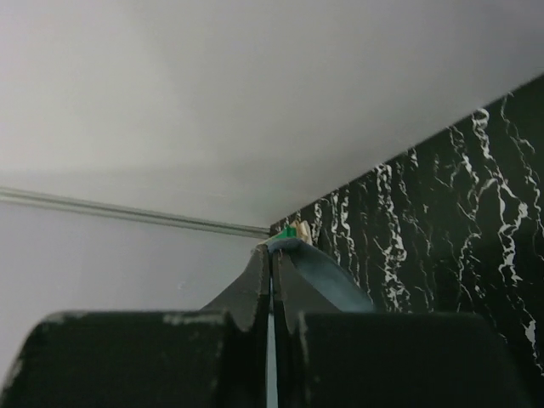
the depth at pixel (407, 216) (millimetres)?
636 mm
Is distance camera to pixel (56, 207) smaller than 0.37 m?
no
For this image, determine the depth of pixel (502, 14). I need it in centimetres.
38.1 cm
